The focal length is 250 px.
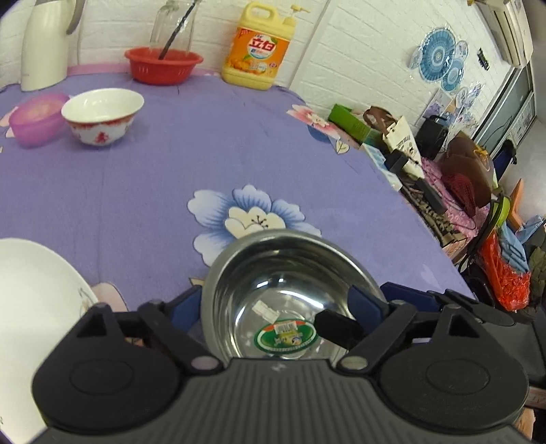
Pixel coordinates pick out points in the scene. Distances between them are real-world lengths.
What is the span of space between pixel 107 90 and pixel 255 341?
368 mm

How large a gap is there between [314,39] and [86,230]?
80.9 cm

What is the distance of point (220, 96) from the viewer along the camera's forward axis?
482mm

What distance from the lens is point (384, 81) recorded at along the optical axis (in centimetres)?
89.0

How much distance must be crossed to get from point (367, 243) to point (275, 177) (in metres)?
0.148

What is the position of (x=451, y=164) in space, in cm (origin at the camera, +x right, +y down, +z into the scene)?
(88.2, -32.4, 108.2)

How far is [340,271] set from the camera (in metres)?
0.188

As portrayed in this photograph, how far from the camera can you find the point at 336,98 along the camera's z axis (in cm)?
88.1

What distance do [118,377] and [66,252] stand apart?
0.178m

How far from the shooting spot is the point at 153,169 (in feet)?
0.857

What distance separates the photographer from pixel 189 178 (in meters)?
0.274

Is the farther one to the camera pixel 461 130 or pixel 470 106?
pixel 461 130

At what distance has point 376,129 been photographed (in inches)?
32.33

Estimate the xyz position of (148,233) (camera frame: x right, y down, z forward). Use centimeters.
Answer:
(-11.8, 0.5, 20.6)

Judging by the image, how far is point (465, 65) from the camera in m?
0.946

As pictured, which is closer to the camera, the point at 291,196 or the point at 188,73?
the point at 291,196

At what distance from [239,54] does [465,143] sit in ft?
4.324

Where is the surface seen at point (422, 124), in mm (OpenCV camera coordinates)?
(810, -593, 1219)

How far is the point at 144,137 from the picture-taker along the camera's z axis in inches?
11.67

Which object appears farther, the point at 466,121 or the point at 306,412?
the point at 466,121

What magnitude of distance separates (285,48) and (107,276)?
649 mm

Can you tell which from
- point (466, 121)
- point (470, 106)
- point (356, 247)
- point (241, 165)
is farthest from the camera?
point (466, 121)

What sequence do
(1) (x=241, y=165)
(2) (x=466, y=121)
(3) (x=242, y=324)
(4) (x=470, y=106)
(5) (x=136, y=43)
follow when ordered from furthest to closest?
(2) (x=466, y=121) → (4) (x=470, y=106) → (5) (x=136, y=43) → (1) (x=241, y=165) → (3) (x=242, y=324)
